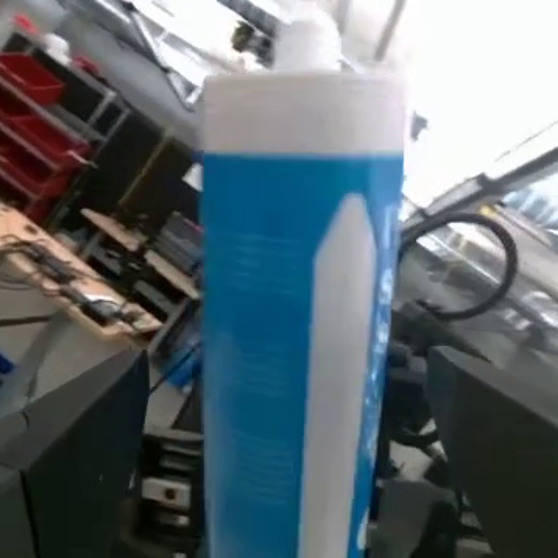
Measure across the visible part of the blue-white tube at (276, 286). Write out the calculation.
Physical size ≈ 4.0 cm
Edge pixels: (203, 286), (392, 286)
Apparent size = 392 - 203 = 189 px
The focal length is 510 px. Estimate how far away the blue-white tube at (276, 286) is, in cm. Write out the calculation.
Depth = focal length · physical size / apparent size = 510 · 4.0 / 189 = 10.8 cm
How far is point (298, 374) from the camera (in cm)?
10.5
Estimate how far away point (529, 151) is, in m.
2.180
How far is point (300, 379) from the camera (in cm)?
10.5
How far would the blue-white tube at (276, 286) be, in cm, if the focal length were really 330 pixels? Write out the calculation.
Depth = focal length · physical size / apparent size = 330 · 4.0 / 189 = 7.0 cm
